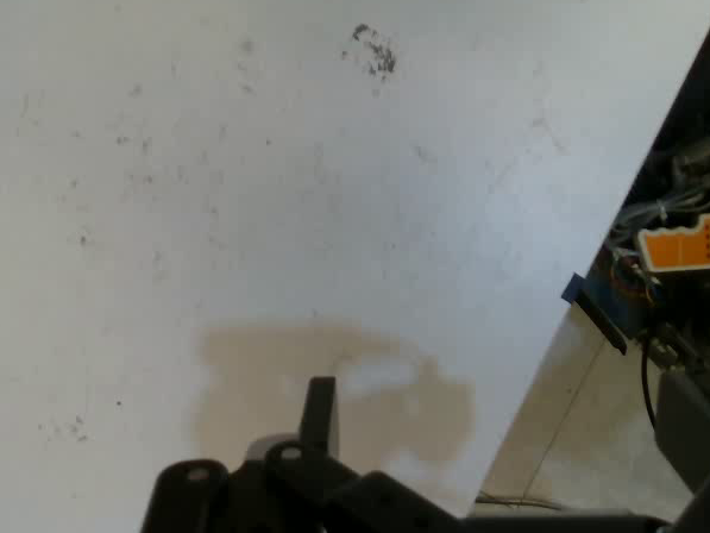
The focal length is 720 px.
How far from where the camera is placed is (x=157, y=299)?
0.47m

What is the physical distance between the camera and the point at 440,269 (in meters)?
0.46

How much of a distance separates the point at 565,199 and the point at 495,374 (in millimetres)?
118

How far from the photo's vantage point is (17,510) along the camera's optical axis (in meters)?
0.48

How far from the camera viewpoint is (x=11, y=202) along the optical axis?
475 millimetres

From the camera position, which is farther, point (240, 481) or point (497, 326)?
point (497, 326)

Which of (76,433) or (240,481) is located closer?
(240,481)

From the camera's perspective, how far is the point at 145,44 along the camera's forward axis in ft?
1.53

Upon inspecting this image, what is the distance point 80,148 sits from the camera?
0.47 metres

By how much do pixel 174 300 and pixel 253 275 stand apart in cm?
5.5

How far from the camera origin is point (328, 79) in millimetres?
459

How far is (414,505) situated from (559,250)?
367mm

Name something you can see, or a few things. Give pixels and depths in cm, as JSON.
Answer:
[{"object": "white table", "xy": [277, 162], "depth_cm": 46.2}]

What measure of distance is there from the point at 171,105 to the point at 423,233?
182 mm

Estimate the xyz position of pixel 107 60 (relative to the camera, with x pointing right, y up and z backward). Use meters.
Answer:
(-0.159, 0.133, -0.469)

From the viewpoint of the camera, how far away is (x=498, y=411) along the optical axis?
454mm

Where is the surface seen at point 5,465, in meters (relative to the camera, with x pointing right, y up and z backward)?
(-0.229, -0.131, -0.477)
